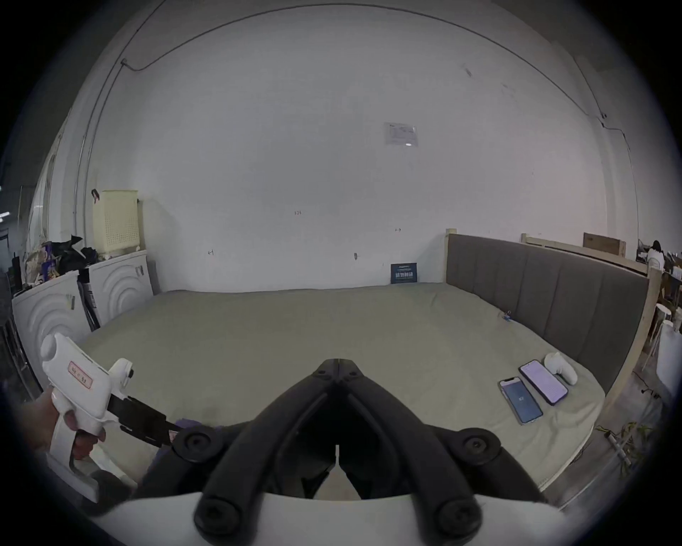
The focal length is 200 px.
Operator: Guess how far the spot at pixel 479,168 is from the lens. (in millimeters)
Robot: 1091 millimeters
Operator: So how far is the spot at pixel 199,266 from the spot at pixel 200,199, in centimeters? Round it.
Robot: 47 centimeters
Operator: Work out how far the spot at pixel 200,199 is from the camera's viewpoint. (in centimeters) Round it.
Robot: 111 centimeters
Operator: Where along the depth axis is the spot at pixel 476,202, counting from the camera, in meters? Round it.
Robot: 1.15 meters
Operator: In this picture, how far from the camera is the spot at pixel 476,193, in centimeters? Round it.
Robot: 114 centimeters
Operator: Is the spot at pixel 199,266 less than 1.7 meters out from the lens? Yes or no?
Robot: yes
